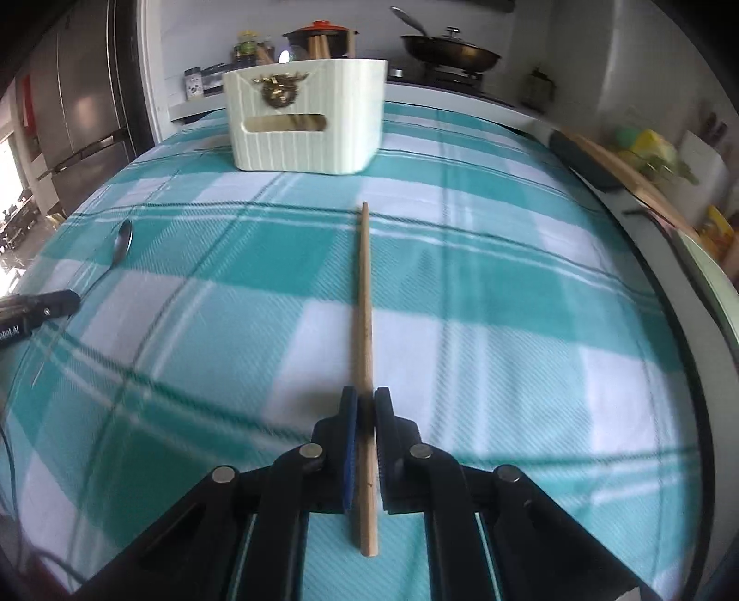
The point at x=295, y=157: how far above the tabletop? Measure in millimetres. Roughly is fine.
18
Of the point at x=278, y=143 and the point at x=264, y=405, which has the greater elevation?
point at x=278, y=143
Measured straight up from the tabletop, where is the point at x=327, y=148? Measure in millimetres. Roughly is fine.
29
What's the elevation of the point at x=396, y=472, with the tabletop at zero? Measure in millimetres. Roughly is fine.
45
